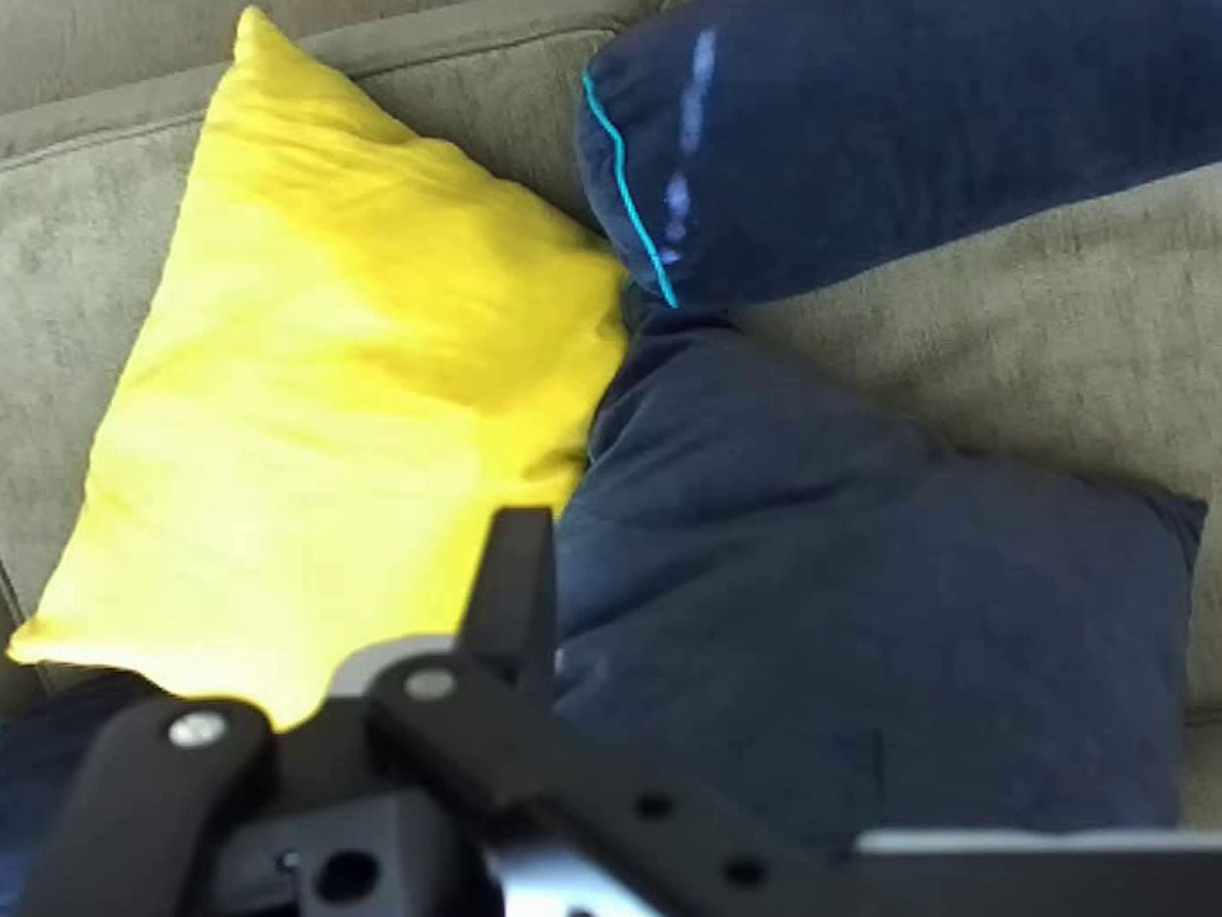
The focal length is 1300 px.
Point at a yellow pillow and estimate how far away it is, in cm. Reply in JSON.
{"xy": [354, 379], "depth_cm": 73.6}
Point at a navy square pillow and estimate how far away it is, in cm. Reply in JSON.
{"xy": [872, 610], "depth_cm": 67.3}
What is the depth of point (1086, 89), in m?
0.672
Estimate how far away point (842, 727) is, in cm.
64.9
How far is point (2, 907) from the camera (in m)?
0.871
